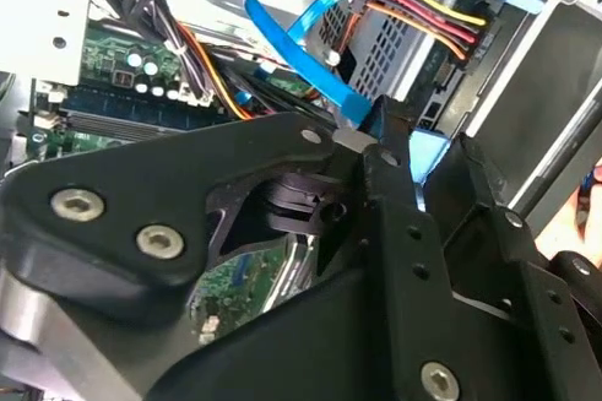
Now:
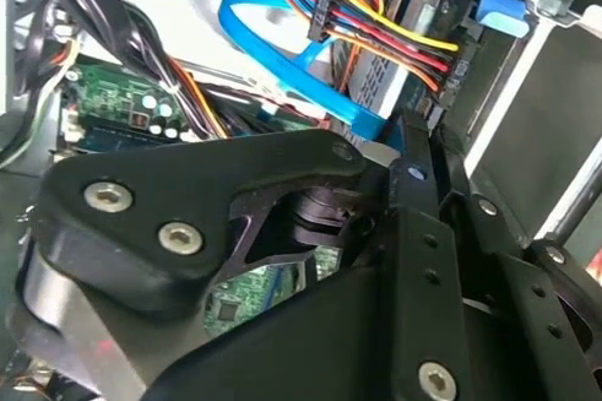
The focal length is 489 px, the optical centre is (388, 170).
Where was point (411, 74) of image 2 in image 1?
[438, 42]
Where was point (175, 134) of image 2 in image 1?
[162, 92]
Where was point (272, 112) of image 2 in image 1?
[270, 70]
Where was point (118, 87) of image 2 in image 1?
[98, 45]
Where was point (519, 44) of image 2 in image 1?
[529, 18]
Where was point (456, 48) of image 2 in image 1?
[484, 23]
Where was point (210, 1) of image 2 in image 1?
out of view
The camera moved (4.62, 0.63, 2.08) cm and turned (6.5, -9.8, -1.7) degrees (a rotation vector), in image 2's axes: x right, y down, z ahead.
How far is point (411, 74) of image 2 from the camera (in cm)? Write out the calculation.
Match in image 1: (438, 42)
Lens distortion: small
With the camera's turn undone = (438, 42) rotated by (-6.5, 9.8, 1.7) degrees = (526, 99)
Disparity in x = 526 - 411 = 115 px
Pixels from centre = 526 - 388 = 138 px
Depth = (focal length * move right - pixels from centre * move ahead) / disparity = (489 * 4.62 - 138 * 2.08) / 115 = (2259.18 - 287.04) / 115 = 1972.14 / 115 = 17.1 cm
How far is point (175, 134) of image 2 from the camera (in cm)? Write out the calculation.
Match in image 1: (162, 92)
Lens distortion: small
With the camera's turn undone = (162, 92) rotated by (-6.5, 9.8, 1.7) degrees = (260, 146)
Disparity in x = 260 - 175 = 85 px
Pixels from centre = 260 - 388 = -128 px
Depth = (focal length * move right - pixels from centre * move ahead) / disparity = (489 * 4.62 - (-128) * 2.08) / 85 = (2259.18 - (-266.24)) / 85 = 2525.42 / 85 = 29.7 cm
